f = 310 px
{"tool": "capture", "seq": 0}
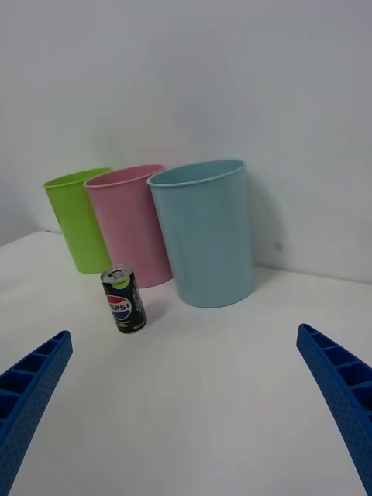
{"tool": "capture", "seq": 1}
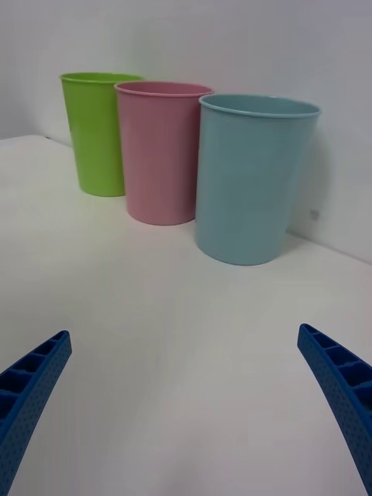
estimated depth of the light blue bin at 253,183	39.9 cm.
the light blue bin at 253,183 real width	14.5 cm.
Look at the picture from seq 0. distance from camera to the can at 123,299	47.5 cm.
